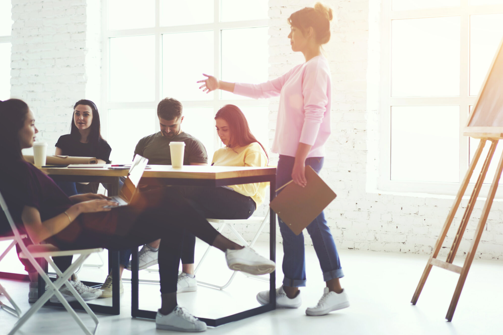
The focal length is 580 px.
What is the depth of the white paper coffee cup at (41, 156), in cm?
287.5
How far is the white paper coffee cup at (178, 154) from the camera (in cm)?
285.0
